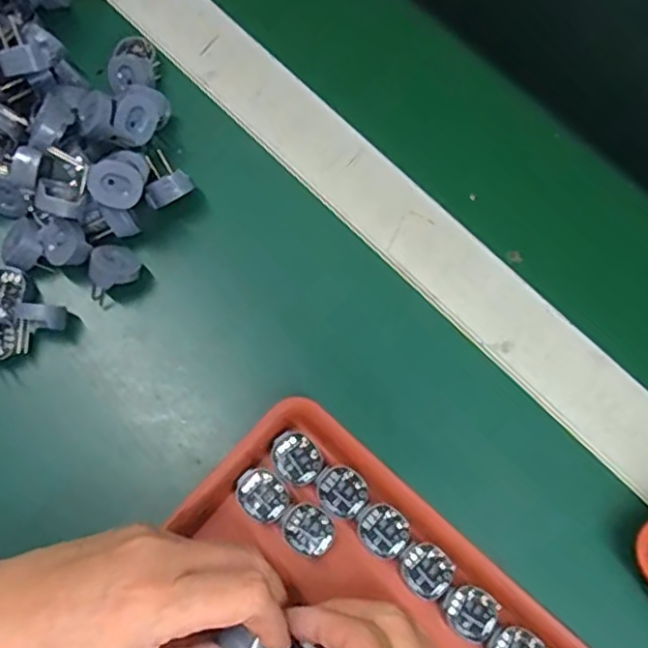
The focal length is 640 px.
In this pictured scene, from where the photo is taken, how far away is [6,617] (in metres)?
0.25

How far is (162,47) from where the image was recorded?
42.6 centimetres

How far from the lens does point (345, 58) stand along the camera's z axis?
3.346ft

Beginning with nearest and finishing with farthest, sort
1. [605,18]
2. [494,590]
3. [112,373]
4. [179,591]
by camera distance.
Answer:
[179,591]
[494,590]
[112,373]
[605,18]

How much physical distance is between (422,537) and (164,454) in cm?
14.7

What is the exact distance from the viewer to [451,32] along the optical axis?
3.049 ft

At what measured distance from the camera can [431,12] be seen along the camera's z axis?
36.24 inches

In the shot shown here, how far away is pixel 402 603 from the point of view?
33.1cm

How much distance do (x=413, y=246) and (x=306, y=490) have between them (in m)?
0.16

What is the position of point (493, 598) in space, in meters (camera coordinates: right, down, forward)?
(0.087, 0.141, 0.328)

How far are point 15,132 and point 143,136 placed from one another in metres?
0.07

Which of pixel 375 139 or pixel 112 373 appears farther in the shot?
pixel 375 139

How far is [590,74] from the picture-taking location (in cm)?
91.4

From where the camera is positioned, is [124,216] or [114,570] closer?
[114,570]

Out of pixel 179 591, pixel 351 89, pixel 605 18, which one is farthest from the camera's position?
pixel 351 89

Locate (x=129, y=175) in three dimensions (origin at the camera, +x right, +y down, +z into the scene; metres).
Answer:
(-0.106, -0.080, 0.346)

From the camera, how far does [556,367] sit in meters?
0.38

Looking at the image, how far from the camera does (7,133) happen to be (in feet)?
1.16

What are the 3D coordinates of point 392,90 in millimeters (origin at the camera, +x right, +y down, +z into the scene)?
(107, -368, 1008)

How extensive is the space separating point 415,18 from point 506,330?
711mm

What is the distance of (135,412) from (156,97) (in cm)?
19.2

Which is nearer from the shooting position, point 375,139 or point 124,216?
point 124,216

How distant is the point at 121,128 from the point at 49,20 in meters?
0.12
